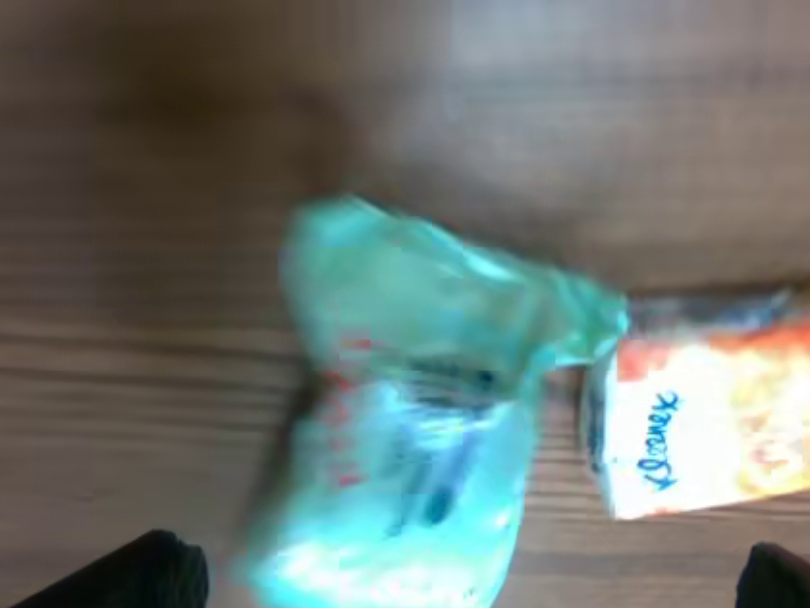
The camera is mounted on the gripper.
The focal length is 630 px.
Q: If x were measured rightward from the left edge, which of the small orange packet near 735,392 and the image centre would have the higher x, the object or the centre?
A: the object
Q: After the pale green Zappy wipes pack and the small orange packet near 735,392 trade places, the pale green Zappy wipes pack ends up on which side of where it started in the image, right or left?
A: right
